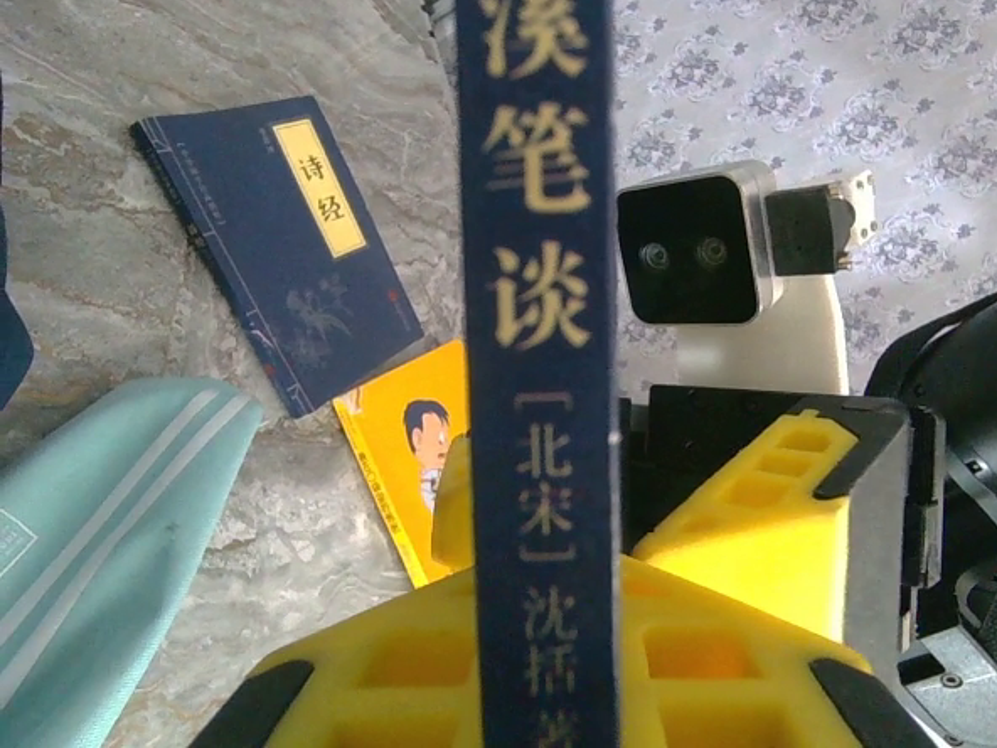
<question>Which side of the photo, bottom or top, should a crop start from so that the yellow book at (399,454) disappears before the navy book at (536,277)?</question>
<answer>bottom</answer>
<question>Suppose the photo is turned upside down. Does the navy book at (536,277) end up nearer the bottom than the yellow book at (399,454)?</question>
<answer>yes</answer>
<question>Which half of the photo would a careless crop have to discard to lose the part of the teal pencil case at (101,529), left or right?</question>
<answer>left</answer>
